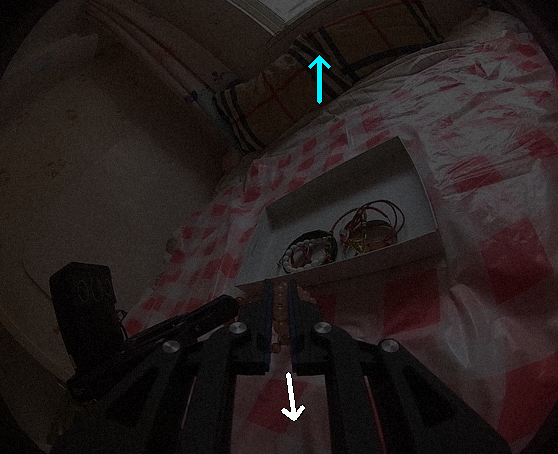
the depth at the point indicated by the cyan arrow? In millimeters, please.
683

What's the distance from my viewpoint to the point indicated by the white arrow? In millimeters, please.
128

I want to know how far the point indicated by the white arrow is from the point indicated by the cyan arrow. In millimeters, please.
1080

